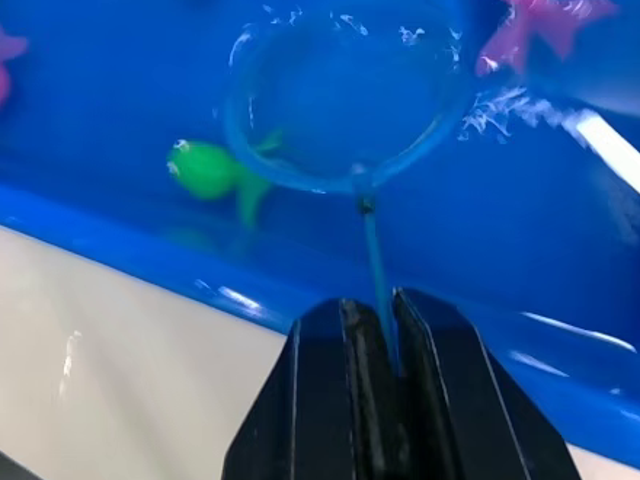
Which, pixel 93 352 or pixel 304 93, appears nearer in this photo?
pixel 304 93

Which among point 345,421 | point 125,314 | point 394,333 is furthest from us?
point 125,314

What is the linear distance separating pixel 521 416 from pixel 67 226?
11.0 cm

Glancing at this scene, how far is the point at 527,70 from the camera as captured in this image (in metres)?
0.15

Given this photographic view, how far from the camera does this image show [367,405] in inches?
2.64

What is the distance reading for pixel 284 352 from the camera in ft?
0.24

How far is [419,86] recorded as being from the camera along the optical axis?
0.16 metres

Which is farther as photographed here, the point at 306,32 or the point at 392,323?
the point at 306,32

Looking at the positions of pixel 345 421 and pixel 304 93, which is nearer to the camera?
pixel 345 421

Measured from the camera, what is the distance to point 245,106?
0.566 ft

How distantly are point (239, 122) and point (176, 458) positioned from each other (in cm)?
13.6

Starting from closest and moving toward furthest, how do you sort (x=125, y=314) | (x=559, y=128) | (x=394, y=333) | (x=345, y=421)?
(x=345, y=421) < (x=394, y=333) < (x=559, y=128) < (x=125, y=314)

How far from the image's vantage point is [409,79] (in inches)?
6.17

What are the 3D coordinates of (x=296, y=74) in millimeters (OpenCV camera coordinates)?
(-7, -48, 169)

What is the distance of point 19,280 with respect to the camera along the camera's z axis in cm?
25.6

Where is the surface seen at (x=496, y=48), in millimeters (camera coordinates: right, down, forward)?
(47, -50, 150)

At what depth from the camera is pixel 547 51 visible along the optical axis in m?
0.15

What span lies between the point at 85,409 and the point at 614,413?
0.712 feet

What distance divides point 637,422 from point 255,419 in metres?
0.06

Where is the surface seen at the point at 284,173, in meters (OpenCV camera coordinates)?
(-0.009, -0.017, 0.153)

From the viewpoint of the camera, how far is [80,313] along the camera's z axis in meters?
0.24

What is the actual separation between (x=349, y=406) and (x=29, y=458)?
247 millimetres
